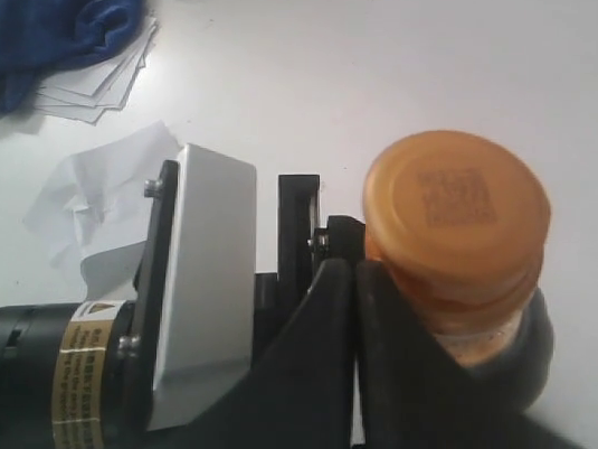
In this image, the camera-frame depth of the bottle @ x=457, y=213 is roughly 0.116 metres.
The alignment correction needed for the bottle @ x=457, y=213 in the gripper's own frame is 0.024 metres right and 0.020 metres up.
